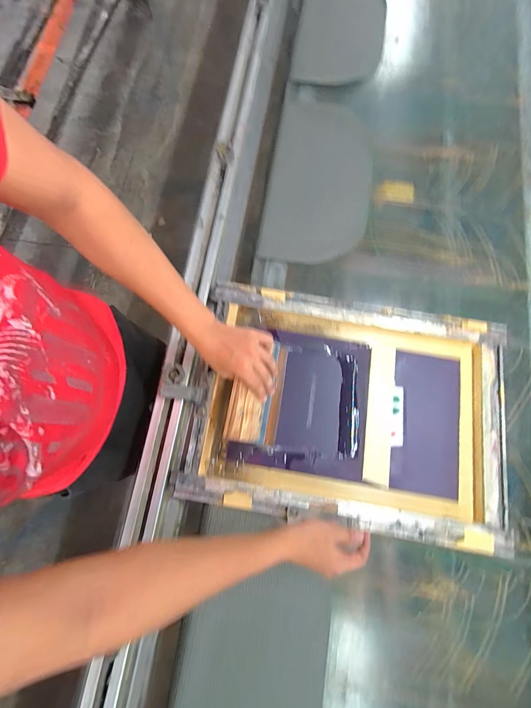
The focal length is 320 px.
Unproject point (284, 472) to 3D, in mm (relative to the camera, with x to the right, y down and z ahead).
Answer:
(34, 211, 572)

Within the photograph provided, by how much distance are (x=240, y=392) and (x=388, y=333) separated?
31.4 cm

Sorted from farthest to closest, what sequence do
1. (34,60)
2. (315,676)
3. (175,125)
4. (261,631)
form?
1. (175,125)
2. (34,60)
3. (261,631)
4. (315,676)

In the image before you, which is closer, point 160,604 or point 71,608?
point 71,608

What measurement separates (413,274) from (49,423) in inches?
26.18

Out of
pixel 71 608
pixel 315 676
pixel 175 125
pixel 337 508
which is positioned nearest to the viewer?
pixel 71 608

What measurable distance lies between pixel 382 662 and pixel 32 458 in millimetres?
593

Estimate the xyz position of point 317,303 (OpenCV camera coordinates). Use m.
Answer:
(0.102, -0.100, 0.626)

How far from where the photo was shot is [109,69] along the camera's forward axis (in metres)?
1.694

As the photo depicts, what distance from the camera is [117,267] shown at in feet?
1.292

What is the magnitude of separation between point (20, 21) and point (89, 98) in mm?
516

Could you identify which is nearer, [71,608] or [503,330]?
[71,608]

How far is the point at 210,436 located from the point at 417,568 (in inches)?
16.28

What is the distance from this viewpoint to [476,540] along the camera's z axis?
0.513 metres

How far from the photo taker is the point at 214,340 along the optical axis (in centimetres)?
48.1

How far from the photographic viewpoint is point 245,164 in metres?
0.726

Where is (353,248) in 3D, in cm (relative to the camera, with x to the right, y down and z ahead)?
(18.7, -22.3, 67.9)

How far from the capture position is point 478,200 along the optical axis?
2.291 feet

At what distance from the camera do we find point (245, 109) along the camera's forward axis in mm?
736

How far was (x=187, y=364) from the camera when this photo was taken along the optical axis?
1.963 ft

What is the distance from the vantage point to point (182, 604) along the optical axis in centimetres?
33.6

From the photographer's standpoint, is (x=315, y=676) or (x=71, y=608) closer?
(x=71, y=608)

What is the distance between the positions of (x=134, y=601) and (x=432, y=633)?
0.475 m
